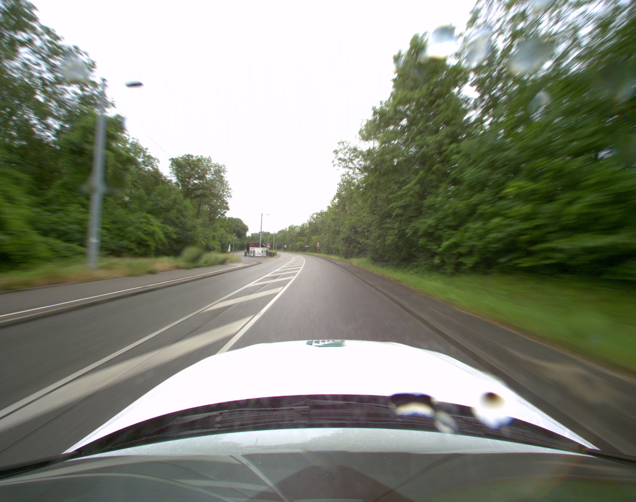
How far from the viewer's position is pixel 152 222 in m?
19.4

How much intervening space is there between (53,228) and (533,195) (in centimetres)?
2320

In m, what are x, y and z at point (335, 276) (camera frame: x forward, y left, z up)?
(14.33, -0.80, -1.60)

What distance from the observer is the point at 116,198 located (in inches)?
727

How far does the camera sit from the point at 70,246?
12.8m

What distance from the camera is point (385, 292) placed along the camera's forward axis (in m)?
8.07

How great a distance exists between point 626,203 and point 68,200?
2651 centimetres

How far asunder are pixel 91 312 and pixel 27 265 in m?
8.21

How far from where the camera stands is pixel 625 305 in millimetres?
5148

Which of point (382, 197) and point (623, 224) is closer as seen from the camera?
point (623, 224)

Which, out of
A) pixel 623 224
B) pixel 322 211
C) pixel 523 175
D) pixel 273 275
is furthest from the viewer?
pixel 322 211

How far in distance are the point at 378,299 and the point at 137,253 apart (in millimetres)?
18954

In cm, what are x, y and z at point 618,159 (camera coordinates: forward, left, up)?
(567, -706, 212)

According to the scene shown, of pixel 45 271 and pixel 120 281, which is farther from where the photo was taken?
pixel 120 281

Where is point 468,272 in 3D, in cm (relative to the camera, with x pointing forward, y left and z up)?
(1115, -686, -106)

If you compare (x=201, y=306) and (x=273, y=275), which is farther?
(x=273, y=275)

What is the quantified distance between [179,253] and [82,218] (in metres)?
9.76

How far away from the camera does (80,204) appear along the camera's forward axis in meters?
16.6

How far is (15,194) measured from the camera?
11.4m

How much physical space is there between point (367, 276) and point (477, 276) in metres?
5.18

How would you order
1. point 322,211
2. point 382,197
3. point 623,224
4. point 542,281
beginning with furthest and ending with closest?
1. point 322,211
2. point 382,197
3. point 542,281
4. point 623,224

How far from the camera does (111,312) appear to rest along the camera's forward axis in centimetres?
606

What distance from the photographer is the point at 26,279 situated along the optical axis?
308 inches
